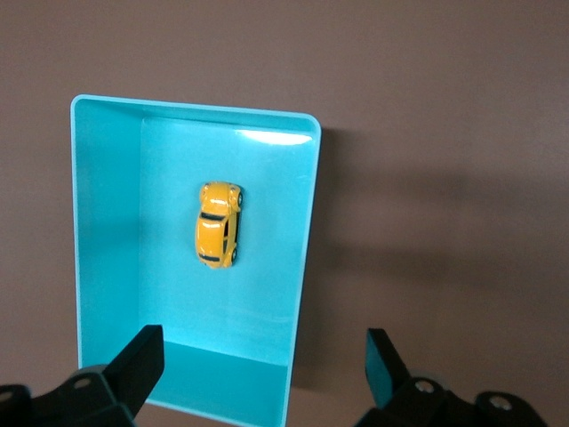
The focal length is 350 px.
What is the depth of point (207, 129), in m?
0.41
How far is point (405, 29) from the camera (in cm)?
35.4
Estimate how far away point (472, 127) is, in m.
0.36
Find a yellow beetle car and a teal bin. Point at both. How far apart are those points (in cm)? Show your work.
Yellow beetle car: at (219, 224), depth ~ 39.2 cm
Teal bin: at (93, 232), depth ~ 38.1 cm
Gap in the image plane ~ 13.8 cm
Depth gap = 39.2 - 38.1 = 1.1 cm
Distance = sqrt(gap in the image plane**2 + depth gap**2) = sqrt(13.8**2 + 1.1**2) = 13.8 cm
